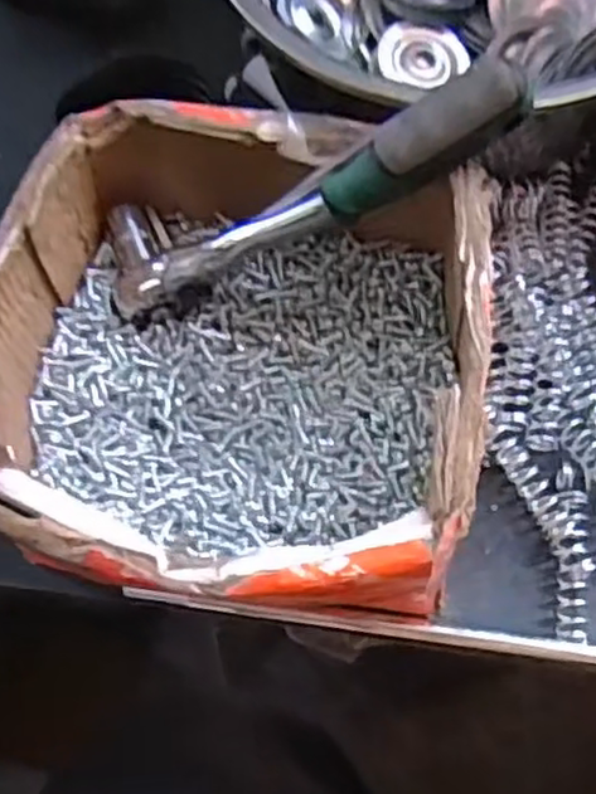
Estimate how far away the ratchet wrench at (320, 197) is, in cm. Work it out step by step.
Edge pixels: (115, 267), (530, 83)
Real size across the line of sight: about 14.9 cm
Apparent size = sqrt((530 - 115)^2 + (267 - 83)^2) = 454 px
Focal length: about 860 px
Distance from the camera = focal length * real size / apparent size = 860 * 14.9 / 454 = 28.2 cm
